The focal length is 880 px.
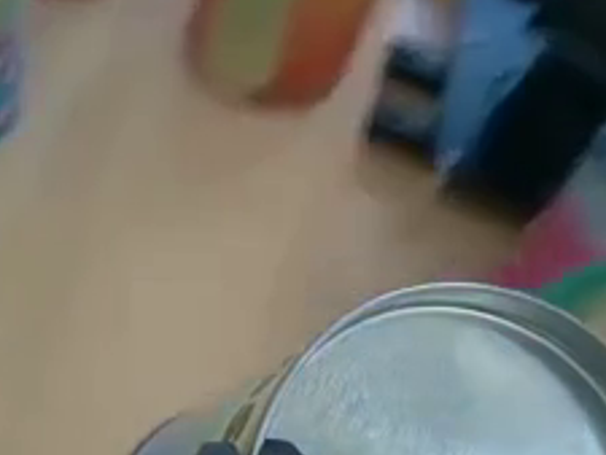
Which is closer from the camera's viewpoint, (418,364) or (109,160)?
(418,364)

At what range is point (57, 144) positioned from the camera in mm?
315

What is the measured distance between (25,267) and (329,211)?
0.116 metres

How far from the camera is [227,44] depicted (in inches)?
13.20

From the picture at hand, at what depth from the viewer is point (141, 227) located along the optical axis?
306 millimetres

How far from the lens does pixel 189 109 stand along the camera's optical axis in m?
0.343

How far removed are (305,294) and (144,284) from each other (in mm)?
57

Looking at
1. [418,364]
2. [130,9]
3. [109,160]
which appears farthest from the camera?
[130,9]

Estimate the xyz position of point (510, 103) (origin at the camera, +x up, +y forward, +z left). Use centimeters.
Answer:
(7.0, 54.2, -11.7)

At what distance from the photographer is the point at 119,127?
328 millimetres

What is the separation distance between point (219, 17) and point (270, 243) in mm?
86

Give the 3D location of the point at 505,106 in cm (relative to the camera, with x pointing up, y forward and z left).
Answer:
(6.9, 54.9, -11.5)

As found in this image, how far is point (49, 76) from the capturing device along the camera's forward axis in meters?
0.332

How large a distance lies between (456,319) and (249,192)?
7.81 inches

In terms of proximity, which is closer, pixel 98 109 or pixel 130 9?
pixel 98 109

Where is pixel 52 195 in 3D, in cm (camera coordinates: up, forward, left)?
(1.2, 30.3, 8.9)

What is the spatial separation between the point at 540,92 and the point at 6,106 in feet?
1.059

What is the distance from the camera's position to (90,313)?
282 millimetres

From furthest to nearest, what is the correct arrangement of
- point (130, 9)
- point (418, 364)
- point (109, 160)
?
point (130, 9), point (109, 160), point (418, 364)

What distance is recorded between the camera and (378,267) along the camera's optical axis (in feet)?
1.676

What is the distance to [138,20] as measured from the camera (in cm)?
36.1
